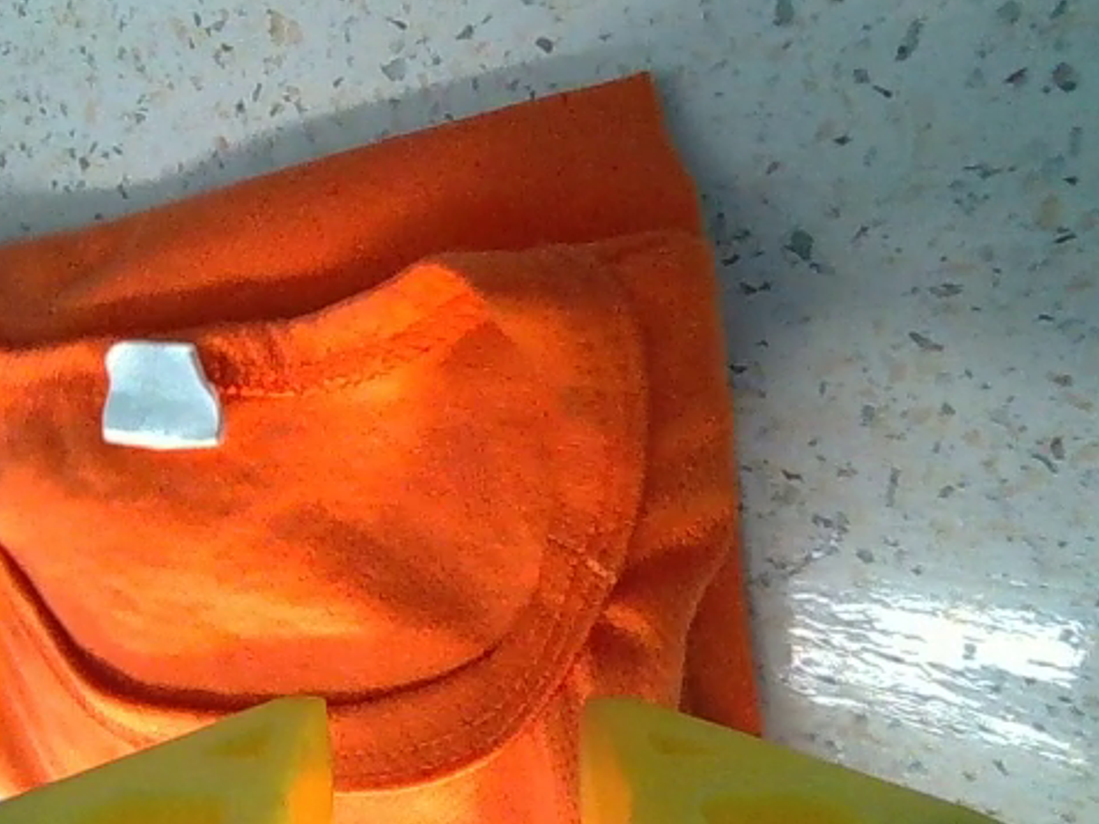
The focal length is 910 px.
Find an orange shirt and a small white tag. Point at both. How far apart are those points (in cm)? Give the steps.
Orange shirt: at (322, 515), depth ≈ 15.0 cm
Small white tag: at (156, 394), depth ≈ 15.7 cm
Offset across the image ≈ 3.6 cm
Depth offset = 15.7 - 15.0 = 0.7 cm
Total distance = sqrt(offset across the image^2 + depth offset^2) = sqrt(3.6^2 + 0.7^2) = 3.7 cm
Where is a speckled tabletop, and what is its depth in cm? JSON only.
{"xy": [901, 190], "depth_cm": 11.8}
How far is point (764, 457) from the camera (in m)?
0.138
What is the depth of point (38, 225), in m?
0.209
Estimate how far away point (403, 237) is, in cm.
14.7
